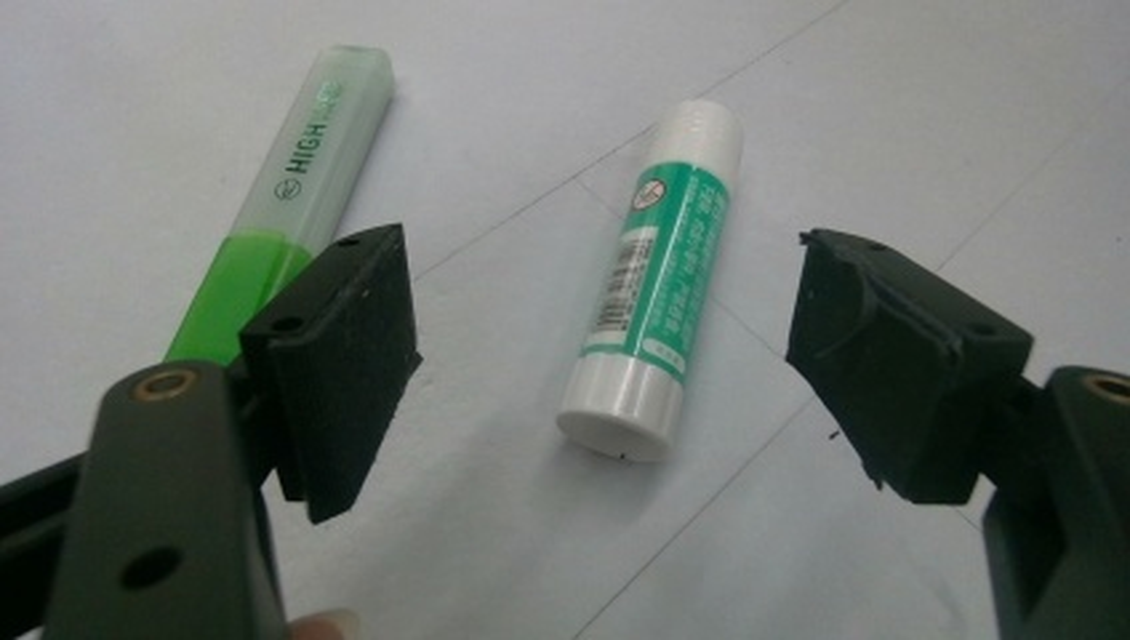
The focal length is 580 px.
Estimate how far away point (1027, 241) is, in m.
0.17
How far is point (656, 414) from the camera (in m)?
0.12
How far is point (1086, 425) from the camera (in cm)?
6.3
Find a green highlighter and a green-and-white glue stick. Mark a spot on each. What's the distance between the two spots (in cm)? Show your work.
Green highlighter: pixel (299, 188), depth ~ 15.5 cm
Green-and-white glue stick: pixel (654, 281), depth ~ 12.8 cm
Offset across the image ~ 9.5 cm
Depth offset = 15.5 - 12.8 = 2.7 cm
Distance = sqrt(offset across the image**2 + depth offset**2) = sqrt(9.5**2 + 2.7**2) = 9.9 cm
